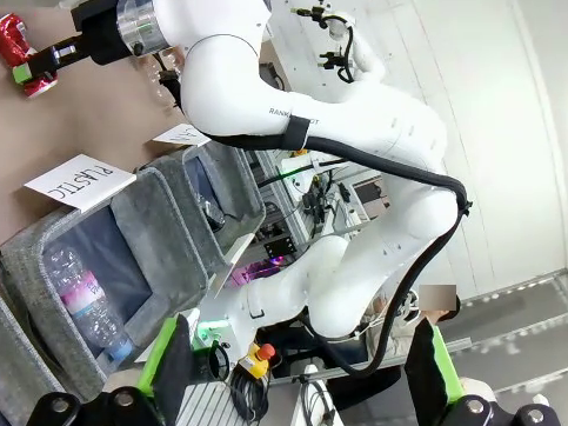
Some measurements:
What distance separates the red can located at (7, 32) from the camera? (in centimetres)
46.3cm.
Tell me the distance from the viewpoint to the point at (523, 185). (in centimetres)
342.9cm.
Estimate the distance that separates the point at (26, 119) and the red can located at (7, 32). (in centimetres)
13.0cm.
Guess how far the point at (521, 132) is from the lens. (in centimetres)
329.8cm.
How much distance lies between the point at (155, 124) and the point at (523, 185), point to point? (in centimetres)
355.1cm.
Taking depth into account, what's the distance between the point at (547, 346) and the point at (82, 188)? (in centimetres)
370.4cm.
I want to know how far the point at (198, 403) is from the camera. (in centimetres)
90.0cm.
Along the viewing direction, how far away is the point at (155, 124)? (in centimetres)
83.3cm.
